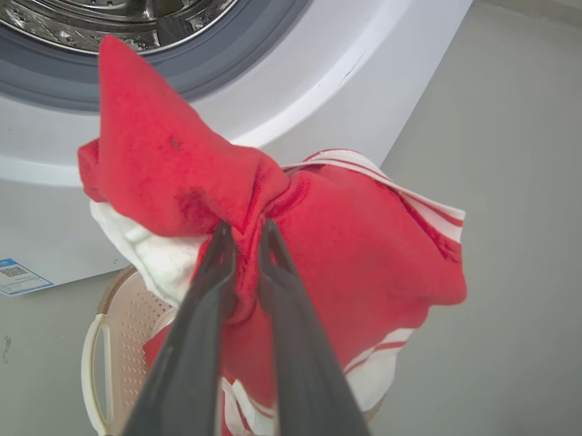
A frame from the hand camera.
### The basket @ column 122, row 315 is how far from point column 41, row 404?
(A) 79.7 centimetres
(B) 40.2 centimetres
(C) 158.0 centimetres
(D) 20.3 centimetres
D

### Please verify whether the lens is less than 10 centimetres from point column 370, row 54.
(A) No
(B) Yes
A

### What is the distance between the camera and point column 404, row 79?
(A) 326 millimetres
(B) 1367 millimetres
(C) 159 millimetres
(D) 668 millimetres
A

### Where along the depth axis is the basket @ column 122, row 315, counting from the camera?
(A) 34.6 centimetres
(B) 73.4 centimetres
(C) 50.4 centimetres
A

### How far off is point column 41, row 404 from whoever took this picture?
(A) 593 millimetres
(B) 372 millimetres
B

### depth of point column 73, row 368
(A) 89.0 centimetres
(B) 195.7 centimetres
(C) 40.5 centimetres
C

